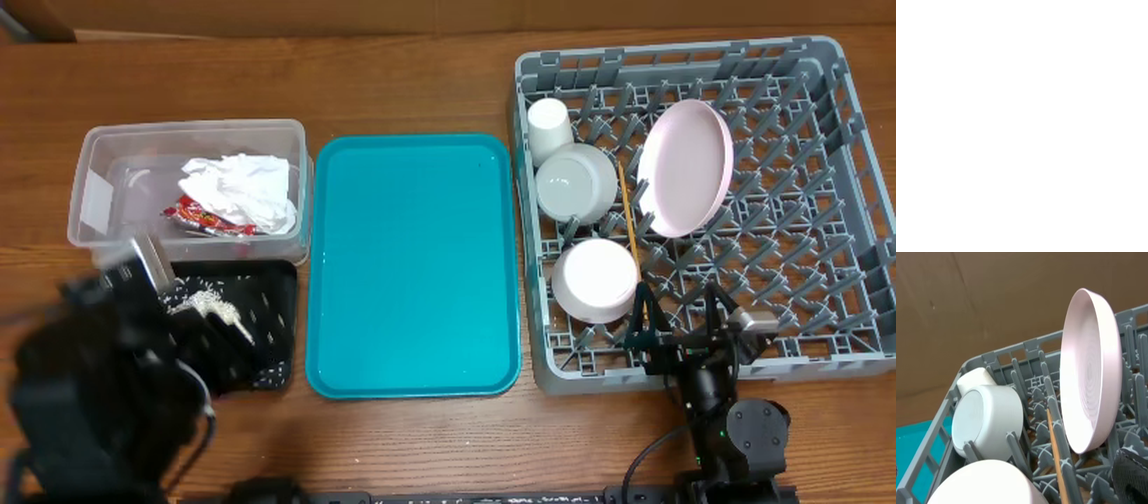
> How far past the fingertips, in the pointing direction, is the bowl @ (988,417)?
About 16 cm.
> How far past the fingertips, in the pointing direction, is the plate @ (1093,371)?
About 19 cm.
> Sideways distance, fingertips to the plate @ (1093,371)?
Right 11 cm.
> how far left or right do the fingers have to go to be in line with the bowl @ (988,417)
Left 2 cm.
